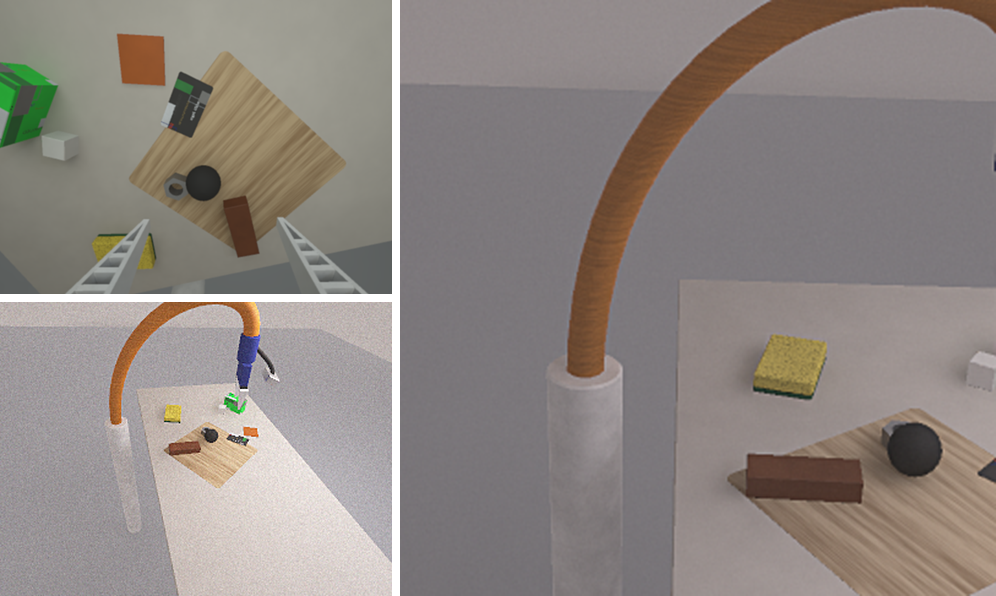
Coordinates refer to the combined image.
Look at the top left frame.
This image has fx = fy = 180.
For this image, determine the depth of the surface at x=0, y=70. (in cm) ~24.6 centimeters.
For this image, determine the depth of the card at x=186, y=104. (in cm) ~28.6 centimeters.
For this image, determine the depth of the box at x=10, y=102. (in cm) ~24.7 centimeters.
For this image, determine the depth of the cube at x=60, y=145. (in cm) ~29.4 centimeters.
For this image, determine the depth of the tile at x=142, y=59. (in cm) ~27.1 centimeters.
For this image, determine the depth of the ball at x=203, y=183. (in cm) ~26.7 centimeters.
